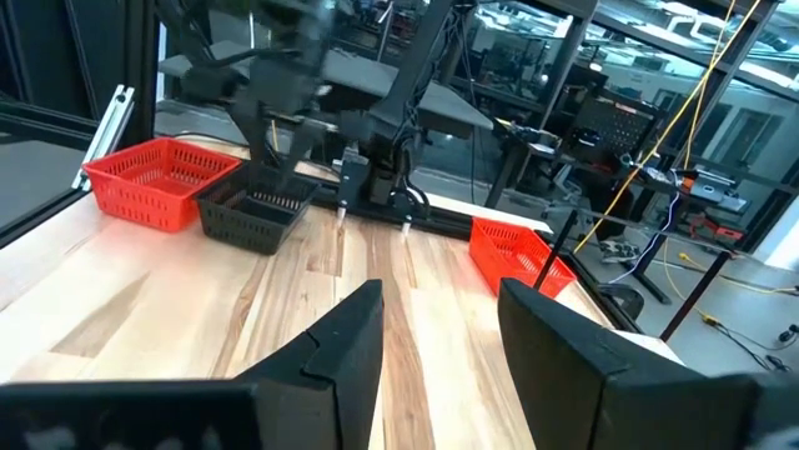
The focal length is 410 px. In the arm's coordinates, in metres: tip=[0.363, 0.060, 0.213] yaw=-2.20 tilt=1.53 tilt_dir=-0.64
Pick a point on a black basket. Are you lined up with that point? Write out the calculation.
Black basket: pixel (247, 219)
Where the gripper would land if lowered vertically: below the image
Gap right in the image ≈ -0.147 m
Gap up in the image ≈ 0.328 m
Image right, in the arm's axes = (cos(yaw), sin(yaw)) = (cos(-2.20), sin(-2.20)) = (-0.589, -0.808)
Image up, in the arm's axes = (-sin(yaw), cos(yaw)) = (0.808, -0.589)
Move = gap right * image right + gap up * image up = -0.147 * (-0.589, -0.808) + 0.328 * (0.808, -0.589) = (0.352, -0.074) m
Target = tip + move = (0.363, 0.060) + (0.352, -0.074) = (0.715, -0.014) m
Length of the move = sqrt(0.352^2 + (-0.074)^2) = 0.360 m
Lined up (within 0.02 m)? 0.360 >= 0.02, so no
